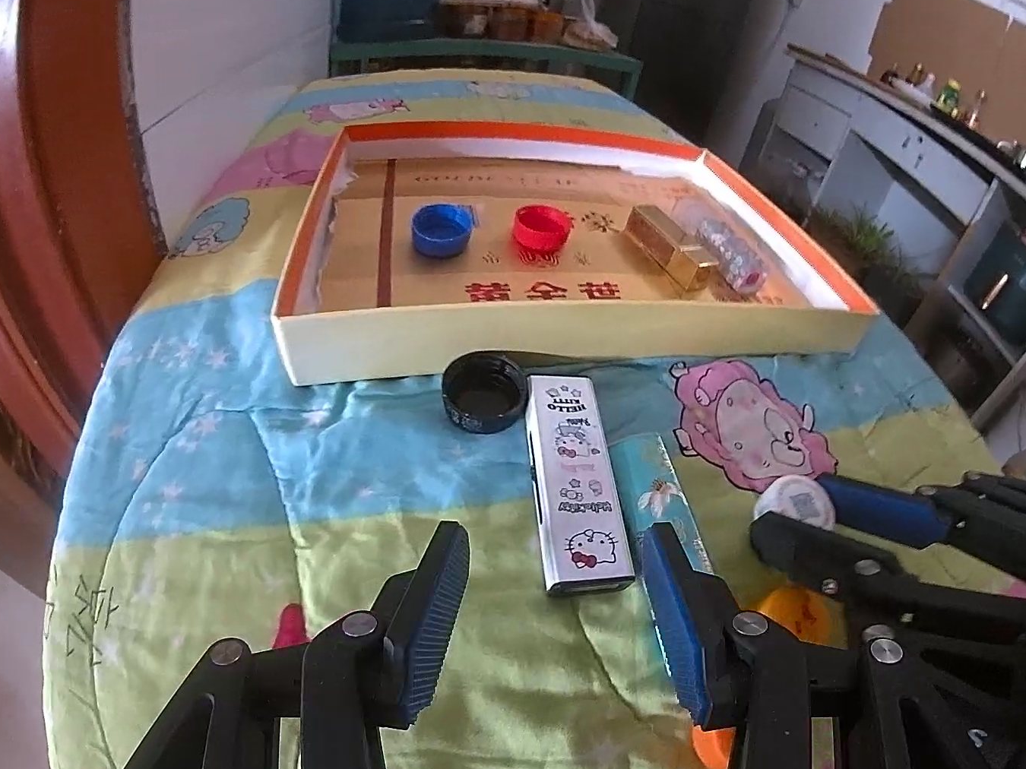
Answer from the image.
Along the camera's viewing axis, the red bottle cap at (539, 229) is 24.1 cm out.
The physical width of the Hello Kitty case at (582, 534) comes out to 2.5 cm.
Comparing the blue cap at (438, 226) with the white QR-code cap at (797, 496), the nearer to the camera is the white QR-code cap.
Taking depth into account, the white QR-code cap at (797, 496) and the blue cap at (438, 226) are 20.3 cm apart.
